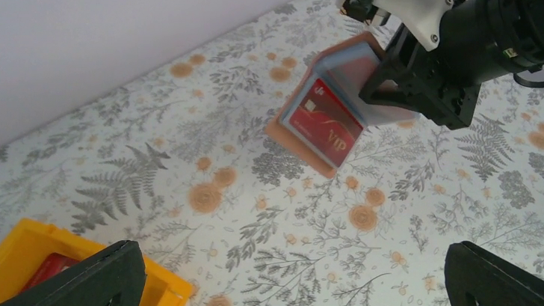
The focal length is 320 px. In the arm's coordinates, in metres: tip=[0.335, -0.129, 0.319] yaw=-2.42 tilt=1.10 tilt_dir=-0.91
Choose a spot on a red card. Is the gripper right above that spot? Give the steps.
Red card: pixel (48, 268)
Where the gripper would land: below the image
Error right in the image ≈ -0.233 m
Error up in the image ≈ 0.071 m
Image right, in the arm's axes = (cos(yaw), sin(yaw)) = (cos(-2.42), sin(-2.42)) = (-0.751, -0.661)
Image up, in the arm's axes = (-sin(yaw), cos(yaw)) = (0.661, -0.751)
Move = error right × image right + error up × image up = -0.233 × (-0.751, -0.661) + 0.071 × (0.661, -0.751) = (0.222, 0.101) m
Goal = tip + move = (0.335, -0.129) + (0.222, 0.101) = (0.557, -0.028) m
Distance to move = √(0.222² + 0.101²) = 0.244 m
Lined up (within 0.02 m)? 0.244 ≥ 0.02, so no
